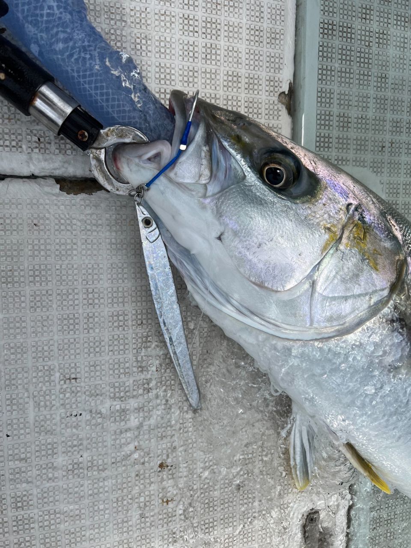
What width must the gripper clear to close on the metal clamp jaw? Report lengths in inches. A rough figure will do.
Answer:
approximately 2in
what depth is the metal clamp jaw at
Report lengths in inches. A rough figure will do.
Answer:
approximately 19in
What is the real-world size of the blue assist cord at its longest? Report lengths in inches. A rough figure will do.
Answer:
approximately 3in
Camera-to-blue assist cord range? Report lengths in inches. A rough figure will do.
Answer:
approximately 18in
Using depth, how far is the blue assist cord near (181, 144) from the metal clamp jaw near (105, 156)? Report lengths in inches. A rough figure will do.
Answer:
approximately 3in
